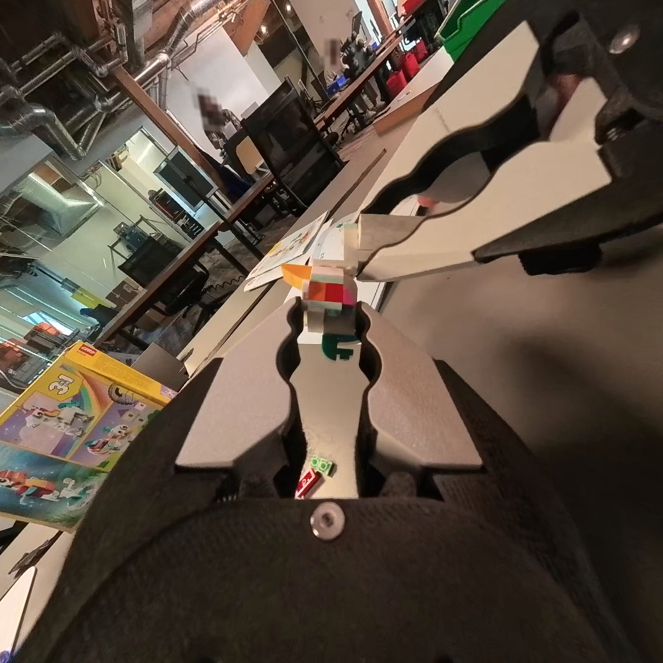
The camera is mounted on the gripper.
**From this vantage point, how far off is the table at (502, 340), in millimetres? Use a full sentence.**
The table at (502, 340) appears at a camera distance of 155 mm.

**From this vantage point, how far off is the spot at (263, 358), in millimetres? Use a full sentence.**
The spot at (263, 358) appears at a camera distance of 94 mm.

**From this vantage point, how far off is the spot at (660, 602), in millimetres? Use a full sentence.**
The spot at (660, 602) appears at a camera distance of 78 mm.

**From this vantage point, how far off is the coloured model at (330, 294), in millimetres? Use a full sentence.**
The coloured model at (330, 294) appears at a camera distance of 131 mm.

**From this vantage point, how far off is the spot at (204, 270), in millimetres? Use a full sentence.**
The spot at (204, 270) appears at a camera distance of 2877 mm.

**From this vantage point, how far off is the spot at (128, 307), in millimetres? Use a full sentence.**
The spot at (128, 307) appears at a camera distance of 2014 mm.

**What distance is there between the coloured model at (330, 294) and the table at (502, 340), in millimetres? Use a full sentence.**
The distance separating the coloured model at (330, 294) and the table at (502, 340) is roughly 102 mm.

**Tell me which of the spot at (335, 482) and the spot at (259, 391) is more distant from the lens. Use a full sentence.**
In this photo, of the spot at (335, 482) and the spot at (259, 391), the more distant one is the spot at (335, 482).

